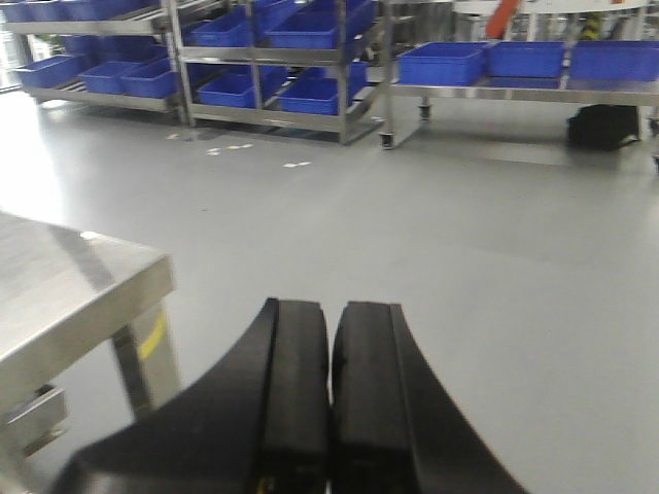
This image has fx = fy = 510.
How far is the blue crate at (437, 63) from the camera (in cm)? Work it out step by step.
Actual size ~ 47.0 cm
Opposite edges: (399, 63), (483, 63)
Size in the image = 483 - 399 = 84 px
Depth = focal length * actual size / size in the image = 510 * 47.0 / 84 = 285.4 cm
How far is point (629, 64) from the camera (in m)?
2.586
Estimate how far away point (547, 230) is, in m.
2.011
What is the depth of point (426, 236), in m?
2.030
